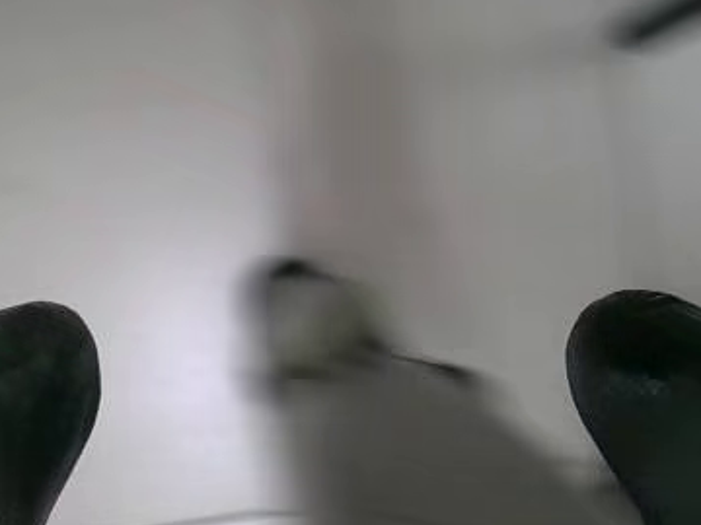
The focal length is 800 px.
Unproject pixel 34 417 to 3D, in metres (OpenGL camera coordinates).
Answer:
(-0.033, -0.016, -0.078)

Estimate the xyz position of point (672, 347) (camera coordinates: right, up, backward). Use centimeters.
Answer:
(3.4, -0.9, -8.6)

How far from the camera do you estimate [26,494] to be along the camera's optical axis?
0.252ft

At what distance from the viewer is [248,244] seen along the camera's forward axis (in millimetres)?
581

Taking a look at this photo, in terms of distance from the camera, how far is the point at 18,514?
0.075 metres

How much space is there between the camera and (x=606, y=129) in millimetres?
625

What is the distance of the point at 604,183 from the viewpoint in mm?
625

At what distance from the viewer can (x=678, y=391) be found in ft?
0.272

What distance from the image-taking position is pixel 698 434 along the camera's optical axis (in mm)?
80

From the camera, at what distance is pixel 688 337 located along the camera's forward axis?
8.6 cm

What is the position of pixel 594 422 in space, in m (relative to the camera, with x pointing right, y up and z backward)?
(0.030, -0.020, -0.101)

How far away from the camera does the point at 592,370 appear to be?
98 millimetres
